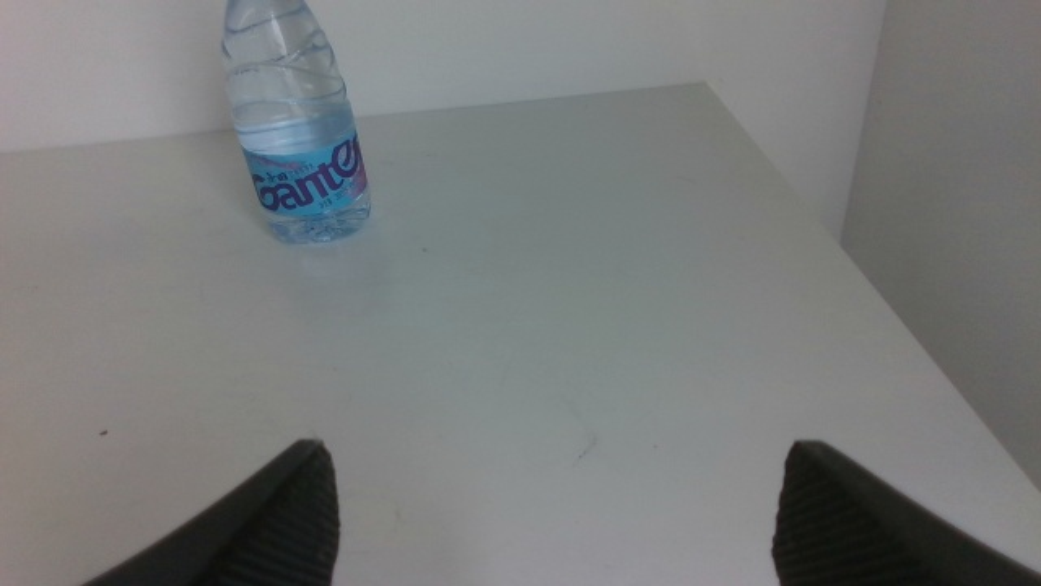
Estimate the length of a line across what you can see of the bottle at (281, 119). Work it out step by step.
Real size ≈ 6.7 cm
Edges: (235, 131), (349, 103)
Size in the image = √((349 - 235)² + (131 - 103)²) = 117 px
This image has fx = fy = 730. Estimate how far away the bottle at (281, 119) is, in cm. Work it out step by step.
Distance = focal length · real size / size in the image = 730 · 6.7 / 117 = 41.8 cm
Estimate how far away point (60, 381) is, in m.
0.365
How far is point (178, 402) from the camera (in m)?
0.347
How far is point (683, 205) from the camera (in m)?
0.474
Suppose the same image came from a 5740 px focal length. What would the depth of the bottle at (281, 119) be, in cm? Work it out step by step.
Distance = focal length · real size / size in the image = 5740 · 6.7 / 117 = 328.7 cm
